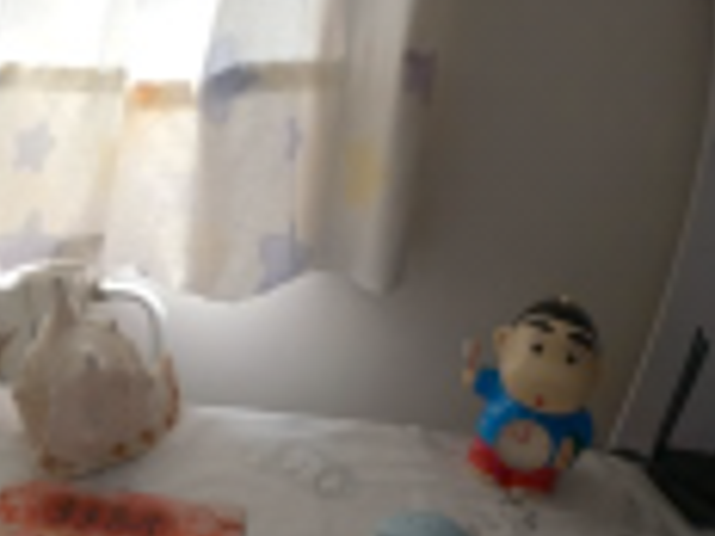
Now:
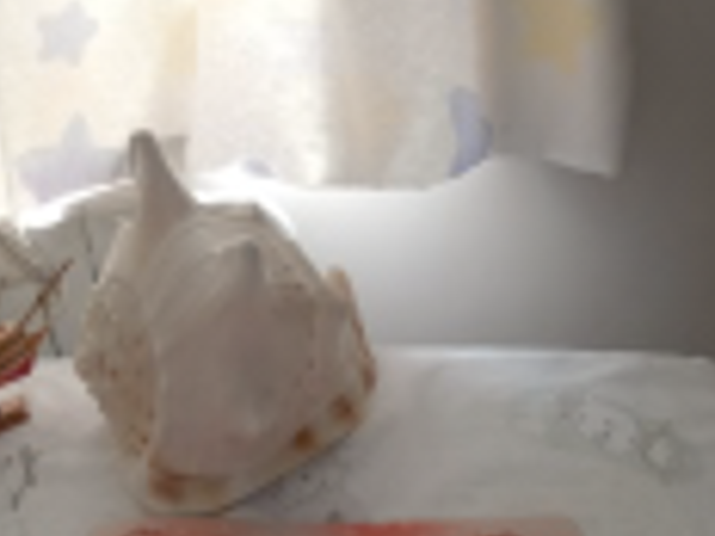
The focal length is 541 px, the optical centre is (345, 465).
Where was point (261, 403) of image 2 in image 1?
[95, 427]
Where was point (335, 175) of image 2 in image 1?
[188, 285]
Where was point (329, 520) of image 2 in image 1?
[120, 490]
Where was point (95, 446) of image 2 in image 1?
[16, 440]
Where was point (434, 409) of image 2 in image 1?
[200, 443]
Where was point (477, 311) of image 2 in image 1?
[294, 382]
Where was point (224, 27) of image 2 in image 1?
[131, 172]
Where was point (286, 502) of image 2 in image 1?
[103, 480]
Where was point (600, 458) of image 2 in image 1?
[285, 480]
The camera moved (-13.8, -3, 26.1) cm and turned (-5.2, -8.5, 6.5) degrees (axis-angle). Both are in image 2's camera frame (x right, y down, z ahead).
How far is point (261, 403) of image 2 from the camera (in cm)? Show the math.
Match in image 1: (95, 427)
Lens distortion: too large to triangulate
Depth by eye ≈ 26.2 cm
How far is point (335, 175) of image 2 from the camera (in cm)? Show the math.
Match in image 1: (188, 285)
Lens distortion: too large to triangulate
Depth by eye ≈ 45.0 cm
